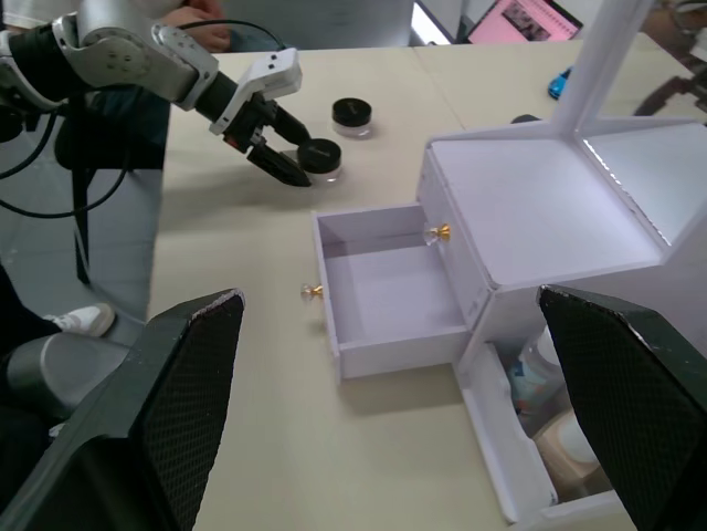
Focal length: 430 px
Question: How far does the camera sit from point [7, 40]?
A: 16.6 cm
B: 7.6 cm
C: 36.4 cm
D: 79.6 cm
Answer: C

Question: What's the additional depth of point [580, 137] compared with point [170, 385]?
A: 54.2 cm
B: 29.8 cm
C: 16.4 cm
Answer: B

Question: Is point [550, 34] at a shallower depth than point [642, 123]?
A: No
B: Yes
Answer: A

